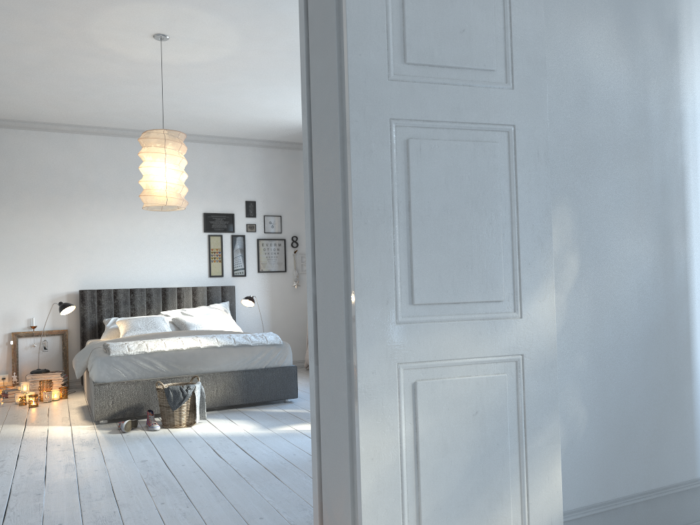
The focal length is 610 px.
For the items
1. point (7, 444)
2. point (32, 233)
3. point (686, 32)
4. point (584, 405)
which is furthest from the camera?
point (32, 233)

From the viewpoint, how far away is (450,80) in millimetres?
1873

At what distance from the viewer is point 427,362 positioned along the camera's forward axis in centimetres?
181

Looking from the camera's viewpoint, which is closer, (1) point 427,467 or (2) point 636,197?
(1) point 427,467

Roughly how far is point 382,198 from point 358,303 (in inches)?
12.4

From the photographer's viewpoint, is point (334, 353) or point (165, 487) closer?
point (334, 353)

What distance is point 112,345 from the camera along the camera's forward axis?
4.81 metres

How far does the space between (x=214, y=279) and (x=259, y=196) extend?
116cm

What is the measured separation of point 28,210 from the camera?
644 centimetres

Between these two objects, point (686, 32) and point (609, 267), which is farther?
point (686, 32)

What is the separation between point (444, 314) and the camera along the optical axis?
184 cm

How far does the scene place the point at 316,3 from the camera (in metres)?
1.99

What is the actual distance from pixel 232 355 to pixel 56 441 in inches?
57.1

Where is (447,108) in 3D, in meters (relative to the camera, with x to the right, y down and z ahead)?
(0.30, -0.47, 1.86)

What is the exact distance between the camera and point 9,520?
2.71 m

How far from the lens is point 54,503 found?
2911mm

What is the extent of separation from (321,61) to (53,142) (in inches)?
220

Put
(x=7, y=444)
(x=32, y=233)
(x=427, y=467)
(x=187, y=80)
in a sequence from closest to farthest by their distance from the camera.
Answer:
1. (x=427, y=467)
2. (x=7, y=444)
3. (x=187, y=80)
4. (x=32, y=233)

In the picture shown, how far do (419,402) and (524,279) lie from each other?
510 mm

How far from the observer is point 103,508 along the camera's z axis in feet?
9.31

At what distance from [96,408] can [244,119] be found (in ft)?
11.1

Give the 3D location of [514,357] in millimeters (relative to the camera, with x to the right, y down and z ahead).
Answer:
(511, 293, 1891)

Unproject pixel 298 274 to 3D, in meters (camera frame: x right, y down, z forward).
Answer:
(-0.64, 0.15, 7.73)
